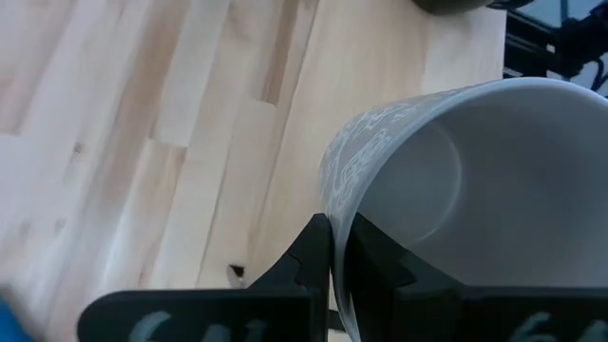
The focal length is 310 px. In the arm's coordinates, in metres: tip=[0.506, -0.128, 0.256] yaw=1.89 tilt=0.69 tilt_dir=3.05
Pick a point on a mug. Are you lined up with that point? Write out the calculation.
Mug: pixel (467, 165)
Going straight down, the gripper lands at: (273, 243)
Error right in the image ≈ 0.090 m
Error up in the image ≈ 0.040 m
Image right, in the arm's axes = (cos(yaw), sin(yaw)) = (cos(1.89), sin(1.89)) = (-0.314, 0.949)
Image up, in the arm's axes = (-sin(yaw), cos(yaw)) = (-0.949, -0.314)
Move = error right · image right + error up · image up = 0.090 · (-0.314, 0.949) + 0.040 · (-0.949, -0.314) = (-0.066, 0.073) m
New position = tip + move = (0.506, -0.128) + (-0.066, 0.073) = (0.440, -0.055) m
Length of the move = √((-0.066)² + 0.073²) = 0.098 m
Lined up (within 0.02 m)? 0.098 ≥ 0.02, so no
